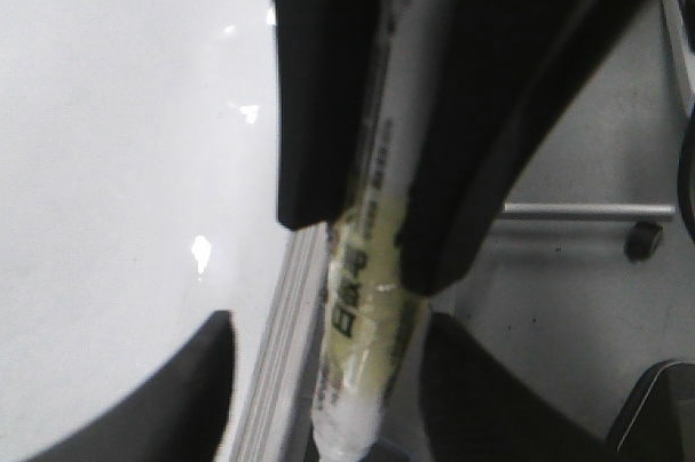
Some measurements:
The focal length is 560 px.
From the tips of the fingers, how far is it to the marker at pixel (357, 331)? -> I estimate 1.9 cm.
